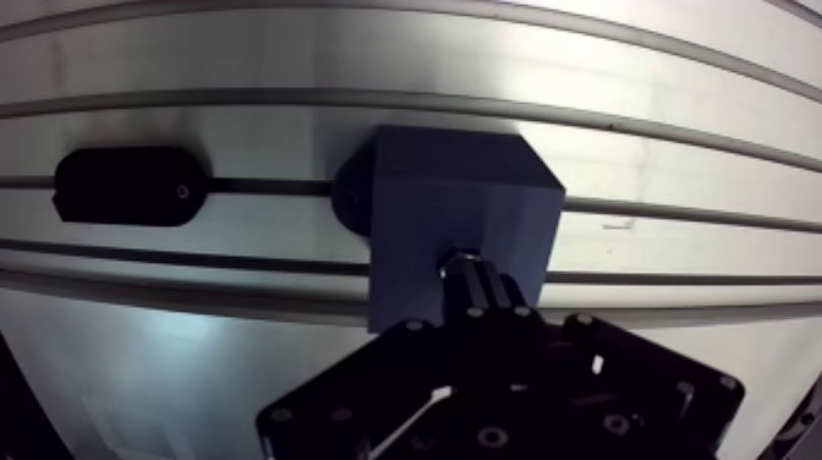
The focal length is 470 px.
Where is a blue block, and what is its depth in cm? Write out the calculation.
Location: (469, 193)
Opposite edges: (371, 228), (554, 234)
Apparent span = sqrt((554 - 371)**2 + (234 - 228)**2) = 183 px
True span ~ 7.3 cm
Distance = focal length * true span / apparent span = 470 * 7.3 / 183 = 18.7 cm
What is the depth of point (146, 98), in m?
0.225
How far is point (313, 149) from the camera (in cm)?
23.6
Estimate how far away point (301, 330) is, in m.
0.279
